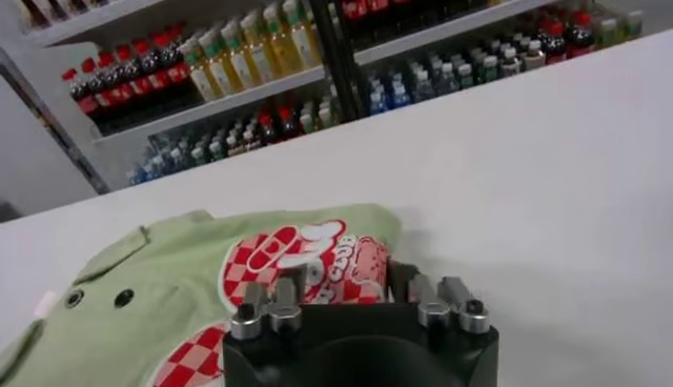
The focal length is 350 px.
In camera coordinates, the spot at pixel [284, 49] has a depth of 109.9 cm.
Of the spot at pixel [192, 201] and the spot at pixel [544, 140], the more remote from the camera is the spot at pixel [192, 201].
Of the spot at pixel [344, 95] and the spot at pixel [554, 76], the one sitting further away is the spot at pixel [344, 95].
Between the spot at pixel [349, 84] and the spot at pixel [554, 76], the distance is 71.4 cm.
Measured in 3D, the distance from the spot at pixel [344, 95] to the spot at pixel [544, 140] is 80.9 cm.
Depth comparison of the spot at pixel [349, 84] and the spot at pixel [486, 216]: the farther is the spot at pixel [349, 84].
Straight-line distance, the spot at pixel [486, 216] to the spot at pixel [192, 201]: 34.9 cm.
